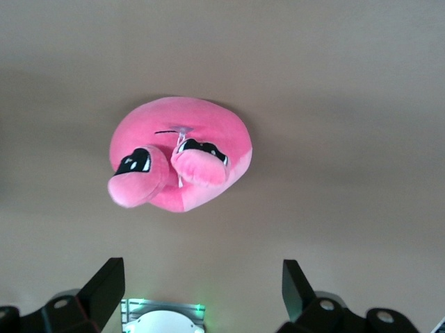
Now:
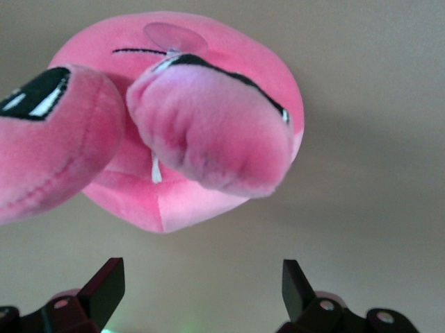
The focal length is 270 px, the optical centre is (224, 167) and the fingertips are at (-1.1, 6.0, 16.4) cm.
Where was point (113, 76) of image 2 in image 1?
[159, 146]
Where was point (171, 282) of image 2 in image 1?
[186, 252]
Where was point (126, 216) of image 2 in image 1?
[164, 205]
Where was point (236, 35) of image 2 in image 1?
[206, 112]
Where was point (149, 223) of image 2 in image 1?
[177, 207]
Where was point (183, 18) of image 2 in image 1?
[182, 110]
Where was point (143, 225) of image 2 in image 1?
[173, 209]
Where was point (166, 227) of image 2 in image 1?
[185, 208]
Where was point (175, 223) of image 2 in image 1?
[189, 205]
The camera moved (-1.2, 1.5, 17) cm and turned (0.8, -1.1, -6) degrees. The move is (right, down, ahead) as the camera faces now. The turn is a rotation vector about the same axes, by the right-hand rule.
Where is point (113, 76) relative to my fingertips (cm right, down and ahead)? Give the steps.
In image 1: (159, 146)
Lens distortion: small
Corrected for the turn = (159, 146) rotated by (-0.8, 1.1, 6) degrees = (167, 143)
Shift in y = 143 − 76 = 67 px
Pixels from centre = 143 − 167 = -24 px
Depth = (focal length × move down − pixels from centre × move ahead) ÷ shift = (270 × 1.5 − (-24) × 17) ÷ 67 = (405 − (-408)) ÷ 67 = 813 ÷ 67 = 12.1 cm
Right of the camera = (x − centre x) × depth ÷ focal length = (113 − 224) × 12.1 ÷ 270 = -5.0 cm
Down from the camera = (y − centre y) × depth ÷ focal length = (76 − 167) × 12.1 ÷ 270 = -4.1 cm
From the fingertips = (right, down, depth) − fingertips = (-5.0, -4.1, 12.1) − (-1.1, 6.0, 16.4) = (-3.9, -10.1, -4.3) cm
Would closing now pinch that exact spot? no
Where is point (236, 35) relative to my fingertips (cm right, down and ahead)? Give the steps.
In image 1: (206, 112)
Lens distortion: small
Corrected for the turn = (206, 112) rotated by (-0.8, 1.1, 6) degrees = (217, 115)
Shift in y = 115 − 35 = 80 px
Pixels from centre = 115 − 167 = -52 px
Depth = (focal length × move down − pixels from centre × move ahead) ÷ shift = (270 × 1.5 − (-52) × 17) ÷ 80 = (405 − (-884)) ÷ 80 = 1289 ÷ 80 = 16.1 cm
Right of the camera = (x − centre x) × depth ÷ focal length = (236 − 224) × 16.1 ÷ 270 = 0.7 cm
Down from the camera = (y − centre y) × depth ÷ focal length = (35 − 167) × 16.1 ÷ 270 = -7.9 cm
From the fingertips = (right, down, depth) − fingertips = (0.7, -7.9, 16.1) − (-1.1, 6.0, 16.4) = (1.8, -13.9, -0.3) cm
Would closing now pinch that exact spot? no
